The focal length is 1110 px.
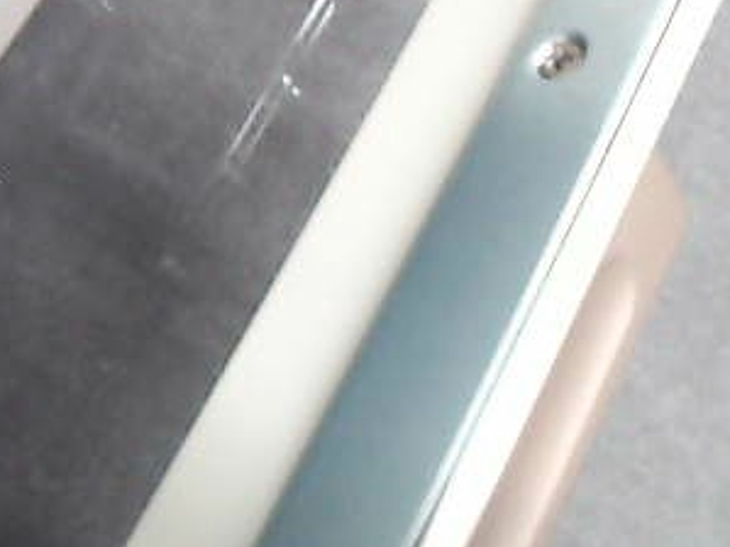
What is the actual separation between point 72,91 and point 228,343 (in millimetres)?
72

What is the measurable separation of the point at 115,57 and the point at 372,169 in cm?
17.4

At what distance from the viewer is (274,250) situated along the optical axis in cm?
26.3

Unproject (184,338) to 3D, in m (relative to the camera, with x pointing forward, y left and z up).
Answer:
(0.255, 0.040, -0.015)

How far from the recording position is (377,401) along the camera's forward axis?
0.357ft

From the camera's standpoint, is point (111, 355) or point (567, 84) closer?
point (567, 84)

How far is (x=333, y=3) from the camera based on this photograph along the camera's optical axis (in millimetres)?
286

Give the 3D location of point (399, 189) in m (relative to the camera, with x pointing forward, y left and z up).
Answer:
(0.118, -0.004, 0.009)

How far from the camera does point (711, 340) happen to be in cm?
26.1

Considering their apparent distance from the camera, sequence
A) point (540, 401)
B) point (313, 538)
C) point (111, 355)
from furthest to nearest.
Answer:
point (111, 355) → point (540, 401) → point (313, 538)

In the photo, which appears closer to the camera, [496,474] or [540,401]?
[496,474]

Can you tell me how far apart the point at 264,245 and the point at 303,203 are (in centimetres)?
1.4

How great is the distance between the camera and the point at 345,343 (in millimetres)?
113

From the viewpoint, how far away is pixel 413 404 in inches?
4.22

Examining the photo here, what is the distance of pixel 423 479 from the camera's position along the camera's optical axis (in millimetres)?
103

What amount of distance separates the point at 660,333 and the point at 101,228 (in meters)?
0.132

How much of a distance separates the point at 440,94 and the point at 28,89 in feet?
0.587

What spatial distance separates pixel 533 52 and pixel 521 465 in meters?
0.049

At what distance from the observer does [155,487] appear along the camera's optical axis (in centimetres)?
24.4

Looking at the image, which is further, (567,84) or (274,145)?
(274,145)

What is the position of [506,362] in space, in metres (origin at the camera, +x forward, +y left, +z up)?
(0.106, -0.014, -0.009)

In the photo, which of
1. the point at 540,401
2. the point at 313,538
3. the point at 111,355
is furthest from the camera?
the point at 111,355

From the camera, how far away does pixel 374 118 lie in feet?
0.404
